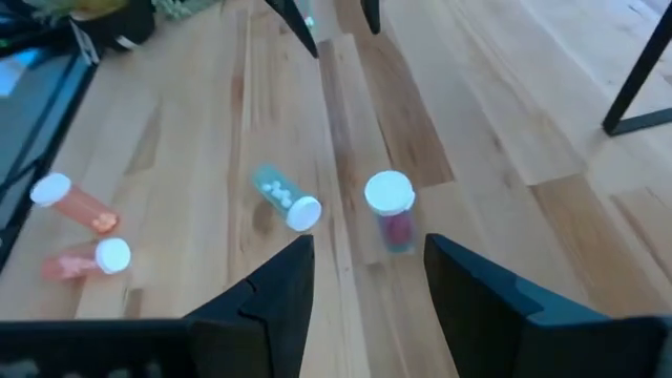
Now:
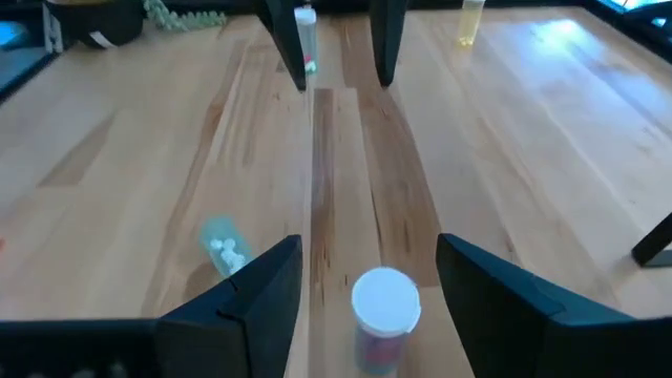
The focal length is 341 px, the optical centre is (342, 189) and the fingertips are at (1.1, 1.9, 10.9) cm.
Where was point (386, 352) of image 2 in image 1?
[402, 232]
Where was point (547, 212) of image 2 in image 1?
[530, 108]
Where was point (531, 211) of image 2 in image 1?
[516, 110]
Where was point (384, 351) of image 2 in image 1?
[400, 231]
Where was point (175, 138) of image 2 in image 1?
[212, 113]
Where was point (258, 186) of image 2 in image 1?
[287, 136]
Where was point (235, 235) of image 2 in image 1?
[279, 177]
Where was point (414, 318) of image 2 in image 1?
[410, 197]
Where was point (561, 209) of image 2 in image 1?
[542, 103]
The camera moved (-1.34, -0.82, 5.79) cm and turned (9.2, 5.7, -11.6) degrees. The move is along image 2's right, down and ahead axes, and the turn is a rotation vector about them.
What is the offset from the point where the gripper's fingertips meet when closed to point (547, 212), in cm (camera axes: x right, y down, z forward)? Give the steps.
In image 1: (530, 108)
Lens distortion: small
Corrected for the turn = (530, 108) rotated by (-9.2, -5.7, 11.6) degrees = (492, 200)
Shift in x = 492 - 547 = -55 px
Pixels from centre = 492 - 342 = 150 px
Depth = (focal length · move right - pixels from centre · move ahead) / shift = (341 · (-1.34) - 150 · 5.79) / (-55) = (-456.94 - 868.5) / (-55) = -1325.44 / (-55) = 24.1 cm
Right of the camera ≈ 14.7 cm
Down from the camera ≈ 1.6 cm
Offset = (right, down, depth) - fingertips = (14.7, 1.6, 24.1) - (1.1, 1.9, 10.9) = (13.6, -0.3, 13.2) cm
Between the fingers? no
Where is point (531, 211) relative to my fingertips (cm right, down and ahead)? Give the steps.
In image 1: (516, 110)
Lens distortion: small
Corrected for the turn = (516, 110) rotated by (-9.2, -5.7, 11.6) degrees = (479, 199)
Shift in x = 479 - 531 = -52 px
Pixels from centre = 479 - 342 = 137 px
Depth = (focal length · move right - pixels from centre · move ahead) / shift = (341 · (-1.34) - 137 · 5.79) / (-52) = (-456.94 - 793.23) / (-52) = -1250.17 / (-52) = 24.0 cm
Right of the camera = (x - centre x) · depth / focal length = (531 - 342) · 24.0 / 341 = 13.3 cm
Down from the camera = (y - centre y) · depth / focal length = (211 - 189) · 24.0 / 341 = 1.5 cm
Offset = (right, down, depth) - fingertips = (13.3, 1.5, 24.0) - (1.1, 1.9, 10.9) = (12.2, -0.4, 13.1) cm
Between the fingers? no
